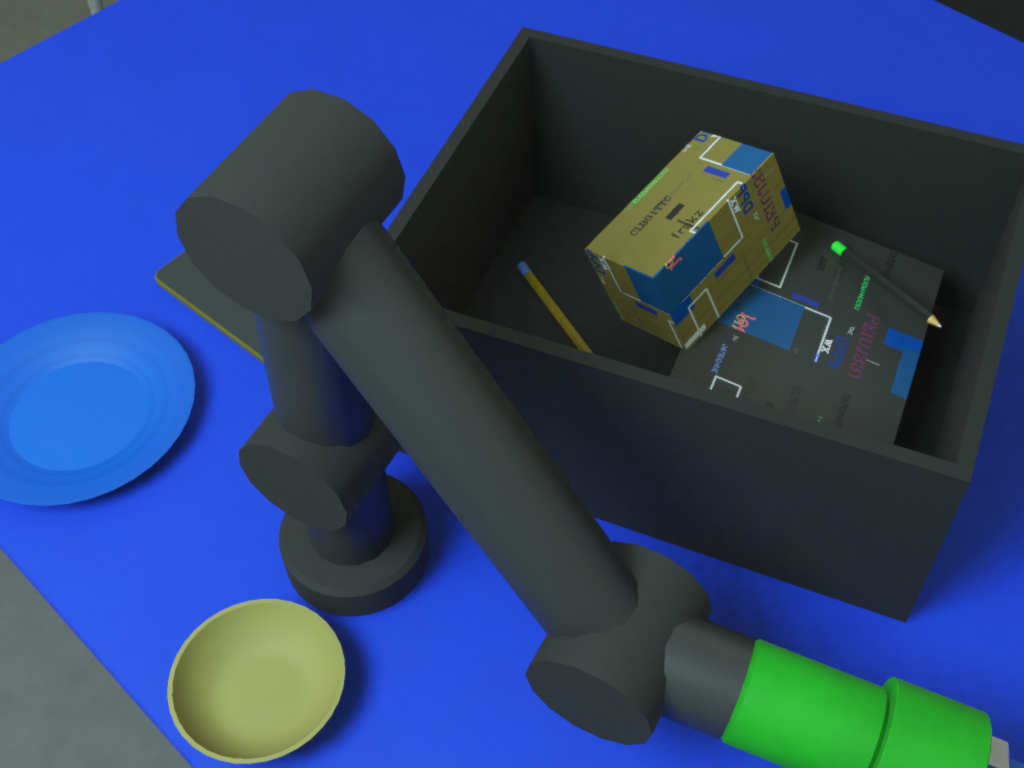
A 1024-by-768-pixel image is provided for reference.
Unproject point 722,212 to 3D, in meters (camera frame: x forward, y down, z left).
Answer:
(0.853, -0.115, -0.142)

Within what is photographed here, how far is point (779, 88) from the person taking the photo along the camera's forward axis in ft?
3.077

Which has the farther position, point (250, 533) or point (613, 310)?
point (613, 310)

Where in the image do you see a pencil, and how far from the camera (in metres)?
[553,307], 1.024 metres

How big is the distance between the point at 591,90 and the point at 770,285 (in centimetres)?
21.5

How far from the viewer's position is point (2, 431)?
38.08 inches

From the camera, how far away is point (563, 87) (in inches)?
39.73

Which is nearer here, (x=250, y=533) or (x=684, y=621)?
(x=684, y=621)

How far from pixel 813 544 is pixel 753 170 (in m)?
0.254

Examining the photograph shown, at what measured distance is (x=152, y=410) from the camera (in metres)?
0.975

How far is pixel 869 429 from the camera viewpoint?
2.846 feet

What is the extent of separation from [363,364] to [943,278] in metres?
0.561

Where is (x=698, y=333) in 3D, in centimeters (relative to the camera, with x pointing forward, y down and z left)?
(88.5, -3.5, -13.0)

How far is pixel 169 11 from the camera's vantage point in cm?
130.2

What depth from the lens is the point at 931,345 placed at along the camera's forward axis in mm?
998

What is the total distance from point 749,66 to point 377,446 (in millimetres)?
649

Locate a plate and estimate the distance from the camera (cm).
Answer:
[88,405], 98.3 cm

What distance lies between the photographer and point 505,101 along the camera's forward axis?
0.976 meters

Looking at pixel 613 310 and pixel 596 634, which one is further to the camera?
pixel 613 310
